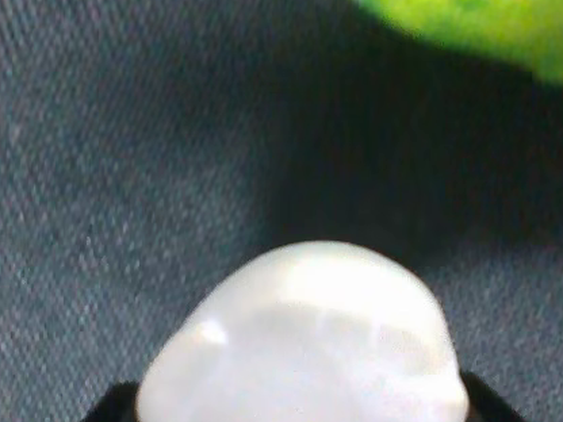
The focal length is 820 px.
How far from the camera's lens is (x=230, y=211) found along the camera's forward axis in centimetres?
15.5

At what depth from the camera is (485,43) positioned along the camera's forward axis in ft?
0.338

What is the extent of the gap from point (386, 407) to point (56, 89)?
0.085m

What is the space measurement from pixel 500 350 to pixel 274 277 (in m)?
0.076

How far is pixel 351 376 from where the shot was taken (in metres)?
0.097

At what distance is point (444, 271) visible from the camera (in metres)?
0.158

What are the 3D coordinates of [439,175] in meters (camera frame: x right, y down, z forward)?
(0.029, -0.007, 0.151)

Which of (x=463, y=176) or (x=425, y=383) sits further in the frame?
(x=463, y=176)

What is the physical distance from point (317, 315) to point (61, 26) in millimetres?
75

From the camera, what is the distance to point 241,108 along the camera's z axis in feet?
0.484

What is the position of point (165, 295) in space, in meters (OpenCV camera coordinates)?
(-0.023, 0.017, 0.161)

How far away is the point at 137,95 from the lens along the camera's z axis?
0.147m

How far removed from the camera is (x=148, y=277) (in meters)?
0.159

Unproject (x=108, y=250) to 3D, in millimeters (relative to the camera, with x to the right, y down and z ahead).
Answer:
(-33, 8, 157)

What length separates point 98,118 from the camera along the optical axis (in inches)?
5.86

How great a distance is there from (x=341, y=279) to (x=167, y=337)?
6.8cm

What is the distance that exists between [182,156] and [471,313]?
6.4 centimetres

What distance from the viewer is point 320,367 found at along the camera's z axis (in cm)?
9.7

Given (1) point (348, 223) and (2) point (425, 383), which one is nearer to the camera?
(2) point (425, 383)

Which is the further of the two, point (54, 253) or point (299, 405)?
point (54, 253)

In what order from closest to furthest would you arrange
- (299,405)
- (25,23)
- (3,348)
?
(299,405)
(25,23)
(3,348)

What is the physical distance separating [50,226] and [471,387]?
0.086 m

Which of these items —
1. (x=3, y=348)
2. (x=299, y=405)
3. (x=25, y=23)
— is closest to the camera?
(x=299, y=405)
